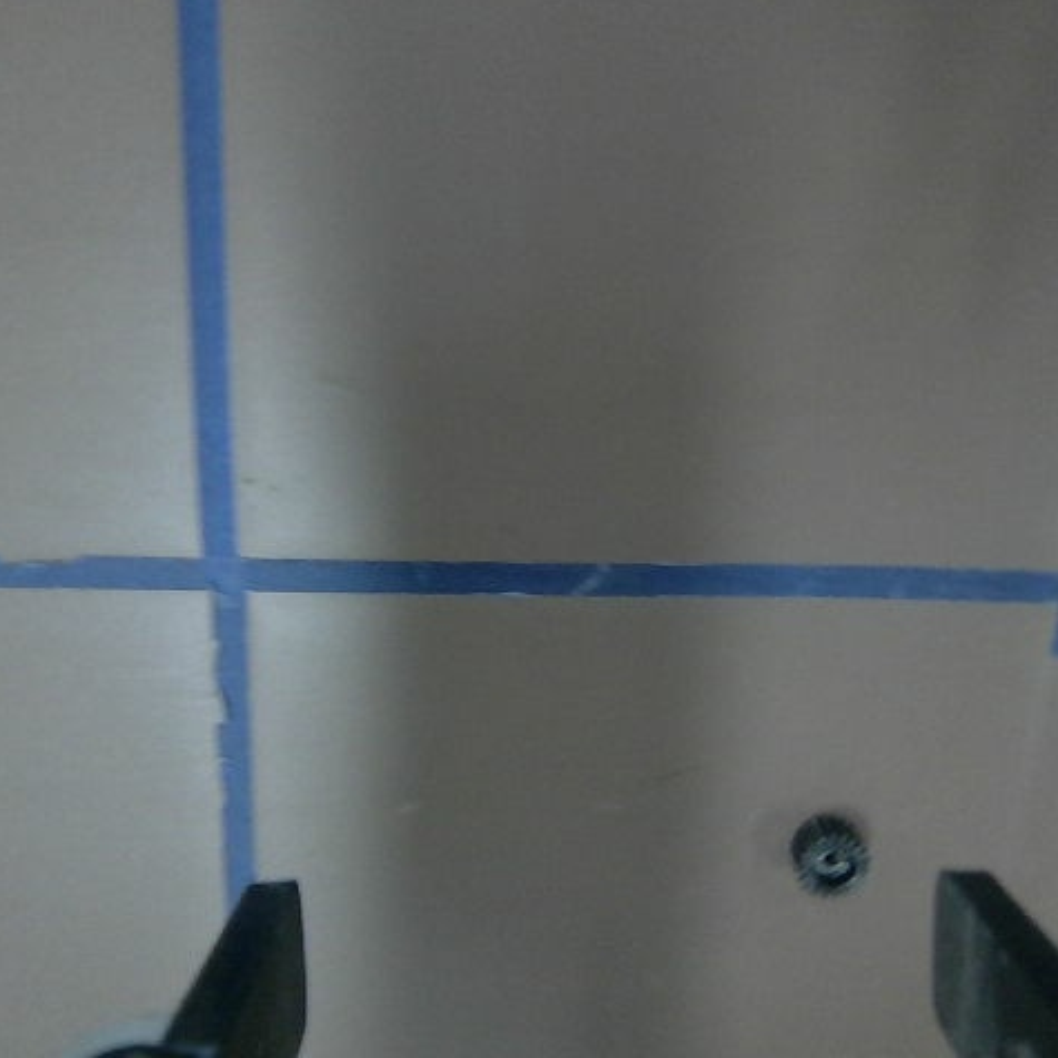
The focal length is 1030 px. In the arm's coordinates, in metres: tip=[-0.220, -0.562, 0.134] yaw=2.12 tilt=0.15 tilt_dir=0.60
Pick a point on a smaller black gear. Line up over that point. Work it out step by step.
Smaller black gear: at (829, 851)
Spot straight below the gripper: (573, 602)
Error right in the image ≈ 0.078 m
Error up in the image ≈ -0.084 m
Image right, in the arm's axes = (cos(yaw), sin(yaw)) = (cos(2.12), sin(2.12)) = (-0.522, 0.853)
Image up, in the arm's axes = (-sin(yaw), cos(yaw)) = (-0.853, -0.522)
Move = error right * image right + error up * image up = 0.078 * (-0.522, 0.853) + (-0.084) * (-0.853, -0.522) = (0.031, 0.110) m
Goal = tip + move = (-0.220, -0.562) + (0.031, 0.110) = (-0.189, -0.452) m
Distance to move = sqrt(0.031^2 + 0.110^2) = 0.114 m
Lined up before moving (within 0.02 m)? 0.114 >= 0.02, so no
